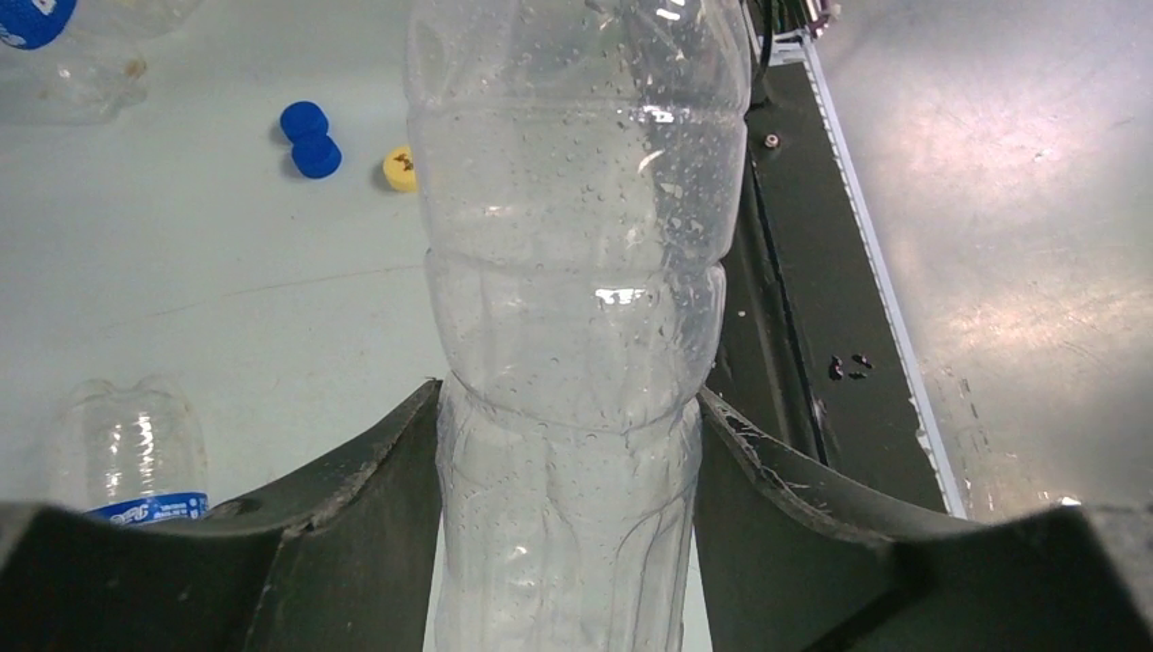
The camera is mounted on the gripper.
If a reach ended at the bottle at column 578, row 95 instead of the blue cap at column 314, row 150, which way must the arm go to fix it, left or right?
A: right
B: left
B: left
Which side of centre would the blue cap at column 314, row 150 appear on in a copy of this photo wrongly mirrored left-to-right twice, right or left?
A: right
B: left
B: left
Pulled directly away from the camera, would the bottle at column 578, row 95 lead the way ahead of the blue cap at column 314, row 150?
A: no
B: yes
A: no
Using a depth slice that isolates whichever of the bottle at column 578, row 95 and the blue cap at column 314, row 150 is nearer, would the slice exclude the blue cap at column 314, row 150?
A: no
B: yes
B: yes
